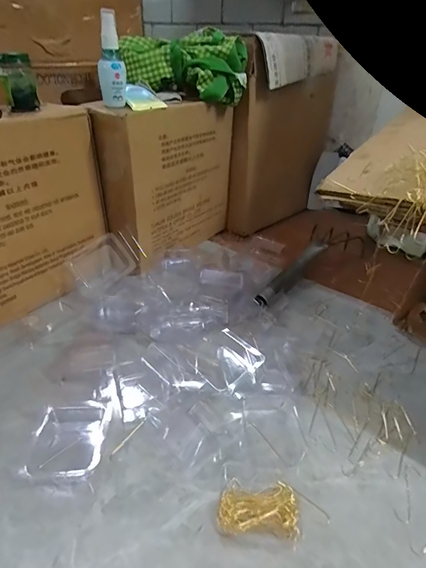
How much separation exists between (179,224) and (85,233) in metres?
0.178

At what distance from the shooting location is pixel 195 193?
722 mm

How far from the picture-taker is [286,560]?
0.310 meters

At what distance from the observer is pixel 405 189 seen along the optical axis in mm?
402

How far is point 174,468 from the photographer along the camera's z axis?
0.377 metres

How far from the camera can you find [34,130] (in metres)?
0.508

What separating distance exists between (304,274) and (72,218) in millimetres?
431

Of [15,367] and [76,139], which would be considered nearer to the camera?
[15,367]

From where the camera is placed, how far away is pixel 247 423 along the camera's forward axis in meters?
0.424

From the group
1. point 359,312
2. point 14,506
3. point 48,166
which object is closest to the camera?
point 14,506

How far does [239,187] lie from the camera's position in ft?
2.629

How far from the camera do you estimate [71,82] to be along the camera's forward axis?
691 mm

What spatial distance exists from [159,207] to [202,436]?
1.290 feet

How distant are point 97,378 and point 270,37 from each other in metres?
0.644

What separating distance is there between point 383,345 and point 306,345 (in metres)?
0.112

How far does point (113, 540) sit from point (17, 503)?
0.101 metres

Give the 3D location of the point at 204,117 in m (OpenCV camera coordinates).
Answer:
(-0.016, -0.298, 0.668)

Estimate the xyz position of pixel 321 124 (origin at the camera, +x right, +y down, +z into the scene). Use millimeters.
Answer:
(254, -373, 873)

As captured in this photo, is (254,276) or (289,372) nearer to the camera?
(289,372)

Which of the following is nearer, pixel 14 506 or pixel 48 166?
pixel 14 506

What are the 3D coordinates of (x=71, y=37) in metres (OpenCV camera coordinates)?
(-0.266, -0.464, 0.702)

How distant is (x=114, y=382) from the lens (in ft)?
1.492

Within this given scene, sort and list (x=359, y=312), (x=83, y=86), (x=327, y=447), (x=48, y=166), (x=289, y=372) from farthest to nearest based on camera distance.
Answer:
(x=83, y=86)
(x=359, y=312)
(x=48, y=166)
(x=289, y=372)
(x=327, y=447)
